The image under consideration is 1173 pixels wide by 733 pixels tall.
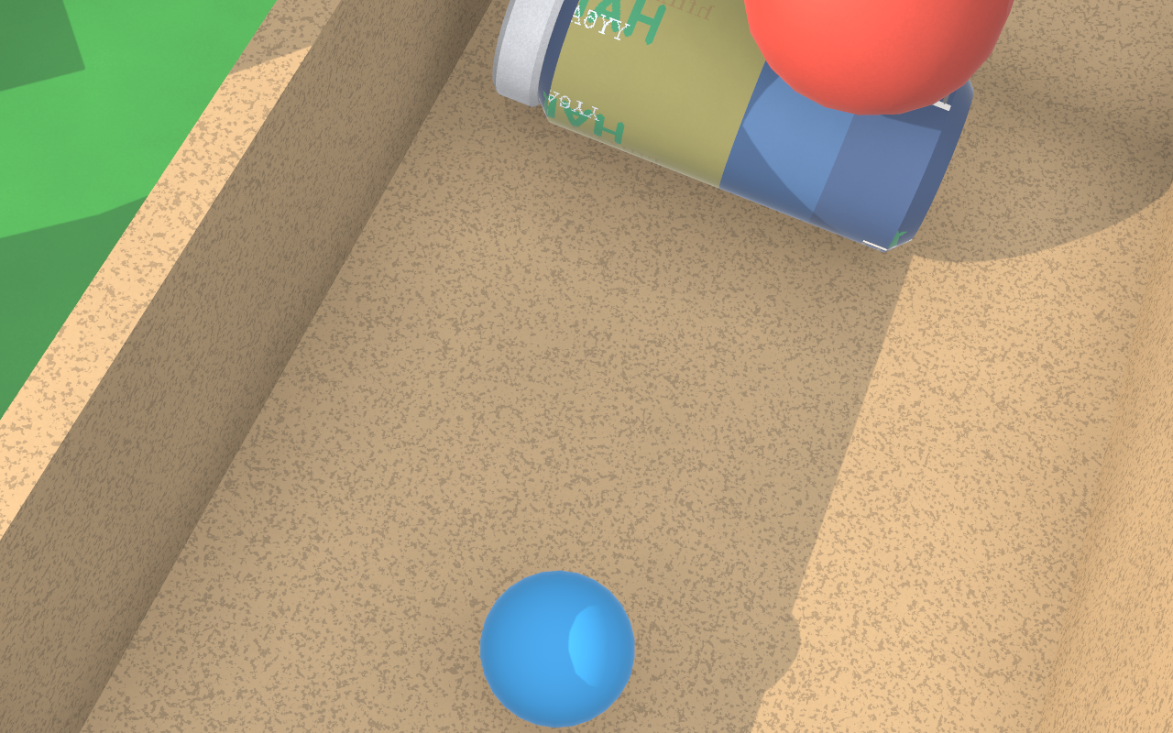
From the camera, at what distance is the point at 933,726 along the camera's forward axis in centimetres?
43.9

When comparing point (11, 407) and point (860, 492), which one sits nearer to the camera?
point (11, 407)

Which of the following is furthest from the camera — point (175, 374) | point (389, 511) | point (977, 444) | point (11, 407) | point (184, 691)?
point (977, 444)

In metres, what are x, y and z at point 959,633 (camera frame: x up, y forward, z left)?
(-0.075, 0.453, -0.105)

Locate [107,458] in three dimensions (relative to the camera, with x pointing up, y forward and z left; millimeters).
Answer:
(-20, 351, 104)

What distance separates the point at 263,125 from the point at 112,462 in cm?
8.2

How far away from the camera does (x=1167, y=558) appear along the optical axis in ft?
1.279

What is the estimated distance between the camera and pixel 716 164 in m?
0.483

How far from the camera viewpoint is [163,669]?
420 mm

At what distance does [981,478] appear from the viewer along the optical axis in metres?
0.478

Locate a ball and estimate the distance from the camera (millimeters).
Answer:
[557,649], 396 millimeters

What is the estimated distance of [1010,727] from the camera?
1.448 ft

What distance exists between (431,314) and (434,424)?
0.037m

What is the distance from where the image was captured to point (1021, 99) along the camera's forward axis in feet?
1.804

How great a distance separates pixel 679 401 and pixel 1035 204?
14.5 cm

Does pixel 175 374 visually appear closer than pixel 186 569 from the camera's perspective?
Yes

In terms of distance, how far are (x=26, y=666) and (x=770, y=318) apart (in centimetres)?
24.3

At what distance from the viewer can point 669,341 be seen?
48.7 centimetres
